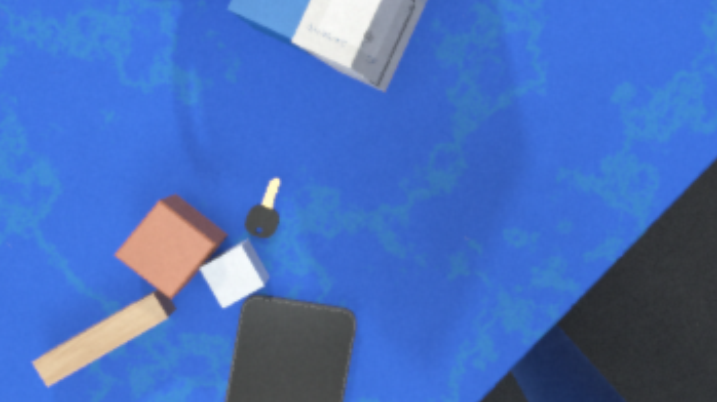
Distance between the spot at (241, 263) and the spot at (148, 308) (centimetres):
6.4 centimeters
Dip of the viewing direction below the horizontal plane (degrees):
84 degrees
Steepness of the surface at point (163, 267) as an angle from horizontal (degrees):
0 degrees
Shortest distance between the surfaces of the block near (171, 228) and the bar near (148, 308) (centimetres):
1.0 centimeters
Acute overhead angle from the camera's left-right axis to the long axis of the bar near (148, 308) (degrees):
30 degrees
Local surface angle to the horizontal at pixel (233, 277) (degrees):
0 degrees
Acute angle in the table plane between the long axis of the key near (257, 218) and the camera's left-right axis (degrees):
70 degrees
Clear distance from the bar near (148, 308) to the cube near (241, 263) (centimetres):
3.3 centimeters
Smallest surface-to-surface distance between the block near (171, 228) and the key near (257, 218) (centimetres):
1.2 centimeters
